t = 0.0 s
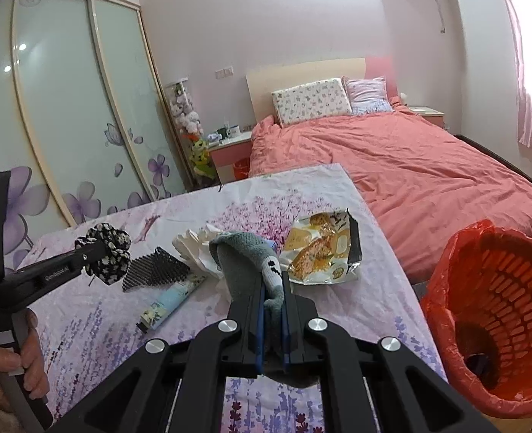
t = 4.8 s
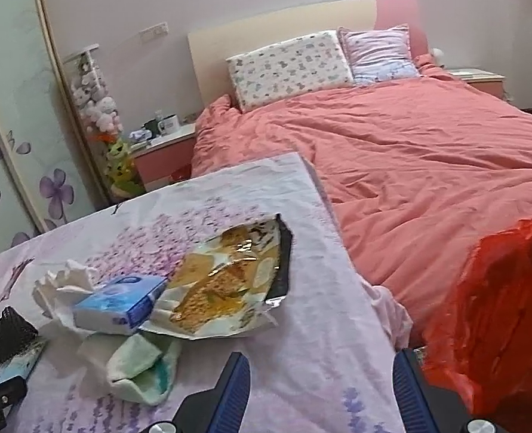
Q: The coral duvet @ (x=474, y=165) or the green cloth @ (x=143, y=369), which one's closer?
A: The green cloth
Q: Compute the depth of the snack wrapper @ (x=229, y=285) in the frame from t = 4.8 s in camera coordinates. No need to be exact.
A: Around 26cm
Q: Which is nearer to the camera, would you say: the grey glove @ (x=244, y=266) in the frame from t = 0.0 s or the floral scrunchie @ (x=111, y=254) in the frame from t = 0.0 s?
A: The grey glove
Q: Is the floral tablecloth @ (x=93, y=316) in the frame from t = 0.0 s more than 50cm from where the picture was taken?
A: No
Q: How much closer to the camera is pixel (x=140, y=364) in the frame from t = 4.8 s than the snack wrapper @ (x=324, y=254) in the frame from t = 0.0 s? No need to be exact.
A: 5cm
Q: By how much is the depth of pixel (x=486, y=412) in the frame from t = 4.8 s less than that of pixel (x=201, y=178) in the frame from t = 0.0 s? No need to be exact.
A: 205cm
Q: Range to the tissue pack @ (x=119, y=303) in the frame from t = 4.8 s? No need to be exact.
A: Around 24cm
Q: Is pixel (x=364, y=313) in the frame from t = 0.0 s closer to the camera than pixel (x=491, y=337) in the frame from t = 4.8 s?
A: Yes
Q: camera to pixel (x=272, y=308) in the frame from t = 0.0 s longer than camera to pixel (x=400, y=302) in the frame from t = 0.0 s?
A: No
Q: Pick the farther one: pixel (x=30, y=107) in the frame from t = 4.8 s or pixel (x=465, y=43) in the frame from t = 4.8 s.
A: Pixel (x=465, y=43) in the frame from t = 4.8 s
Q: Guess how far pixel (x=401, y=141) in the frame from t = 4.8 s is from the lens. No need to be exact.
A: Around 116cm
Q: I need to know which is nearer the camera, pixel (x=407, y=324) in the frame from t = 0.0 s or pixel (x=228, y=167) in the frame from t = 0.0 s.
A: Pixel (x=407, y=324) in the frame from t = 0.0 s
